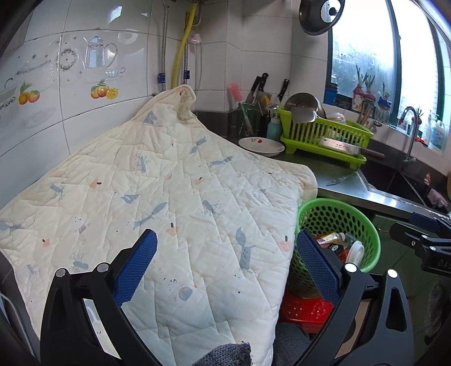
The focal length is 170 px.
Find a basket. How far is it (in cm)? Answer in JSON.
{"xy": [320, 215], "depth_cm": 48.9}
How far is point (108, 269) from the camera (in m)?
0.062
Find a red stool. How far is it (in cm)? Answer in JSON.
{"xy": [307, 313], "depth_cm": 37.9}
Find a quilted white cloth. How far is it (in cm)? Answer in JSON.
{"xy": [220, 206], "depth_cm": 37.6}
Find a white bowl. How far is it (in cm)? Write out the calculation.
Location: (268, 147)
Edge pixels: (239, 139), (281, 152)
Size in the image = sqrt((281 - 239)**2 + (152 - 139)**2) = 44 px
Actual size ~ 18.0 cm
Distance = focal length * actual size / size in the image = 170 * 18.0 / 44 = 69.5 cm
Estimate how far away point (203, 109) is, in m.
0.826
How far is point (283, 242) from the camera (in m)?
0.295
